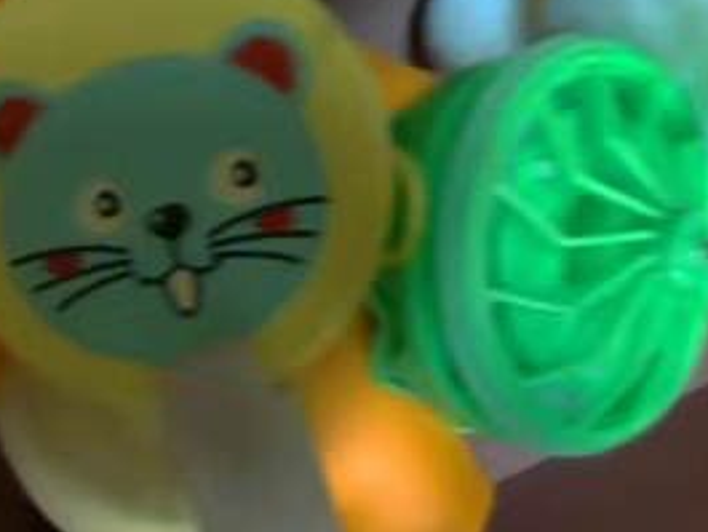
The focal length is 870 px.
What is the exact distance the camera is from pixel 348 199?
9.3 centimetres

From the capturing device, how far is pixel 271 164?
91mm

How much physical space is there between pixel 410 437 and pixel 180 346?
3.7cm

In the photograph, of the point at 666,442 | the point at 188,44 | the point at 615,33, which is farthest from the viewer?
the point at 666,442

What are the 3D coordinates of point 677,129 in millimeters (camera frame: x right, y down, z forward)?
(38, -16, 100)

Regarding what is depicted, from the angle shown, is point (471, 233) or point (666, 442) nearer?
point (471, 233)

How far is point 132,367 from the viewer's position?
0.09 metres

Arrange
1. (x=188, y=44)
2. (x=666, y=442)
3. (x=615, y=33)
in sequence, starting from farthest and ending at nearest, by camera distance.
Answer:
1. (x=666, y=442)
2. (x=615, y=33)
3. (x=188, y=44)

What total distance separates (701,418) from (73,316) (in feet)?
0.46

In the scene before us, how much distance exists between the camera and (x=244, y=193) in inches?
3.58

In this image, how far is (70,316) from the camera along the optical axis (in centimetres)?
9.2

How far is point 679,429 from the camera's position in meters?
0.18

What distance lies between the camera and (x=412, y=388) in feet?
0.35

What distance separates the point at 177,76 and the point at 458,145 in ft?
0.10

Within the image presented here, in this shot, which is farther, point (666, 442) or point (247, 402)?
point (666, 442)

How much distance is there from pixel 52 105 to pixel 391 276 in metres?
0.04

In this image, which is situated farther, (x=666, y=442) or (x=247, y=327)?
(x=666, y=442)

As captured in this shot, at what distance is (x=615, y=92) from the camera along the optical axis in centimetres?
9.7

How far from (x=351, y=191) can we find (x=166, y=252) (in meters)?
0.02

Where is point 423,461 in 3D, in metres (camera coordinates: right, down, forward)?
(0.010, 0.027, 0.116)

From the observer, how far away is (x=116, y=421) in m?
0.10

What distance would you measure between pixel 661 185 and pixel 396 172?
1.21 inches

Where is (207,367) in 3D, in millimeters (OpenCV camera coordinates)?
(-15, 11, 93)
